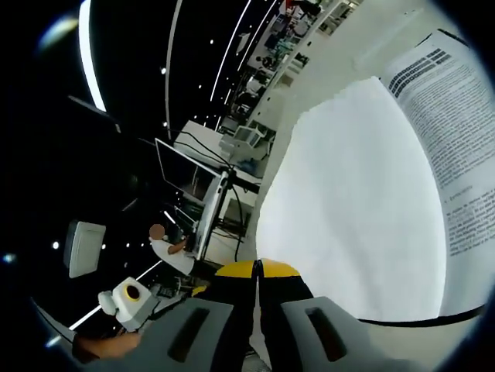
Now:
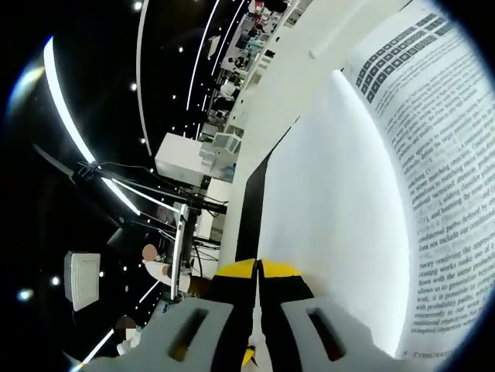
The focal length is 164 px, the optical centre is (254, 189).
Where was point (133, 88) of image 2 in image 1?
[162, 72]
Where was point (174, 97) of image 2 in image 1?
[200, 87]
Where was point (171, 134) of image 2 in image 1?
[192, 122]
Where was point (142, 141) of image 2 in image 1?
[164, 124]
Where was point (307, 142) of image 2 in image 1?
[356, 119]
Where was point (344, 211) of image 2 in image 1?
[386, 147]
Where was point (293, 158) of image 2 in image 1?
[345, 130]
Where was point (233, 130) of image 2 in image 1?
[255, 126]
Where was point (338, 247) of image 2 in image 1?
[386, 165]
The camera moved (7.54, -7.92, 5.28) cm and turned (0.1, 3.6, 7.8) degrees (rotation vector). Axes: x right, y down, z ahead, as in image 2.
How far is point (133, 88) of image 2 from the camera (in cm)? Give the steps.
Same point in image 1: (162, 72)
Lens distortion: too large to triangulate
Depth ≈ 186.3 cm
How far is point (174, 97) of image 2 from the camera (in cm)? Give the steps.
Same point in image 1: (200, 87)
Lens distortion: too large to triangulate
Depth ≈ 367.2 cm
